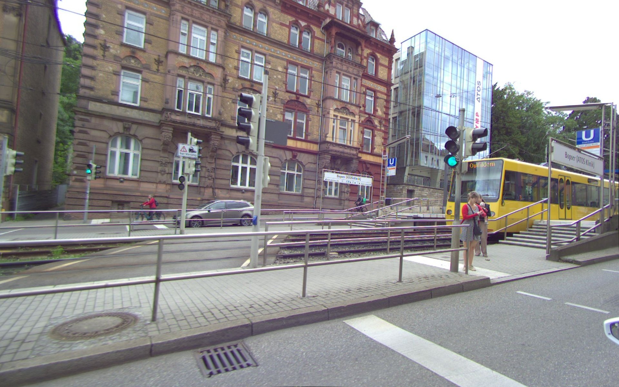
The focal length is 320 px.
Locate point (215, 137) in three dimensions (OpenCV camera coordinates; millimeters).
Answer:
(-6708, -3927, 22176)

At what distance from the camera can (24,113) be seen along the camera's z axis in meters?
20.2

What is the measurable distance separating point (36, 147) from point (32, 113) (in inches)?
117

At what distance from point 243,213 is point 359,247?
9604mm

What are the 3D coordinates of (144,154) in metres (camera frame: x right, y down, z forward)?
(-10.87, -2.56, 20.66)

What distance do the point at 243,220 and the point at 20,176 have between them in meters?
15.3

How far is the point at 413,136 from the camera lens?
115ft

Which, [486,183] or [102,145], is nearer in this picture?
[486,183]

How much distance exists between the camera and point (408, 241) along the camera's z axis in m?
12.6

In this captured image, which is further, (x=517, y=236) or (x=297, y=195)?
(x=297, y=195)

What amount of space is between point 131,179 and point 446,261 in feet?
65.3

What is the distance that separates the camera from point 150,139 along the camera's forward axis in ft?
68.7

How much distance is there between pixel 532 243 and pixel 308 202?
721 inches

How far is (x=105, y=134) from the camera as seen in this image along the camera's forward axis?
19.6 meters

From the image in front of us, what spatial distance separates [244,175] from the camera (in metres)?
24.8

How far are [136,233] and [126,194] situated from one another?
10.0 metres

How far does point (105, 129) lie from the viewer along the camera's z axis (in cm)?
1958

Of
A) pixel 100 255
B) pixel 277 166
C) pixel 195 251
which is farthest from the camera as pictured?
pixel 277 166

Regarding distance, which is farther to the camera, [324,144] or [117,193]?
[324,144]

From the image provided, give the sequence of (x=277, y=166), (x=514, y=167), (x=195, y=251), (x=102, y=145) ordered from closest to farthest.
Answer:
(x=195, y=251) → (x=514, y=167) → (x=102, y=145) → (x=277, y=166)

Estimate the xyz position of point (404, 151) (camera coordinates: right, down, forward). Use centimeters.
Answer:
(1056, -487, 3627)

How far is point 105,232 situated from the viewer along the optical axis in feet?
39.9

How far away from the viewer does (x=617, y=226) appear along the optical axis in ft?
36.5
